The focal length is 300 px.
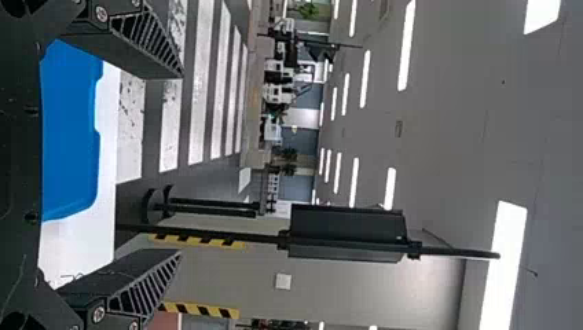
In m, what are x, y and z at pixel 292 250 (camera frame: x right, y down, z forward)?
(0.002, 0.537, 1.833)

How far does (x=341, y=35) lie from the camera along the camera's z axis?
10204 mm

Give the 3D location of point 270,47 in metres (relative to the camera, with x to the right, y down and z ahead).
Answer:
(-0.490, -2.637, 6.713)

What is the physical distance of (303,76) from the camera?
12287 millimetres

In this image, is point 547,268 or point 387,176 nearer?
point 547,268

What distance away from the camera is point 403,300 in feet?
8.319

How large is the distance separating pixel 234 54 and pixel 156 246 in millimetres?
3752

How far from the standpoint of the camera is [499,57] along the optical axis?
232.6 centimetres

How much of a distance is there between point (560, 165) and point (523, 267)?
27.17 inches

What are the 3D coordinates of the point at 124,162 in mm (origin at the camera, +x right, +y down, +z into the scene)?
(-1149, -7, 2031)

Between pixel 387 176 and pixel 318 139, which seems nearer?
pixel 387 176

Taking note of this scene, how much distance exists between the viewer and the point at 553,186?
1731 millimetres

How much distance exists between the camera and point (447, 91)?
3.114 m

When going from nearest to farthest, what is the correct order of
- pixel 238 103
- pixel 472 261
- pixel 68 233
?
pixel 68 233, pixel 472 261, pixel 238 103

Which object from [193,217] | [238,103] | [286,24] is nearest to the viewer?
[193,217]

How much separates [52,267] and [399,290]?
102.18 inches

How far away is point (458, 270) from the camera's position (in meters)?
2.510

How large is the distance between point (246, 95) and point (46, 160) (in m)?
6.848

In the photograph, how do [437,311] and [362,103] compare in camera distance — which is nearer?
[437,311]

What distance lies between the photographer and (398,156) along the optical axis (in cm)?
436.9

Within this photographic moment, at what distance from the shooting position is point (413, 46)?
4.193m

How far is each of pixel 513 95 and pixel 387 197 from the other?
265.7 cm

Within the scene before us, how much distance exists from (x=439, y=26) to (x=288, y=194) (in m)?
9.834
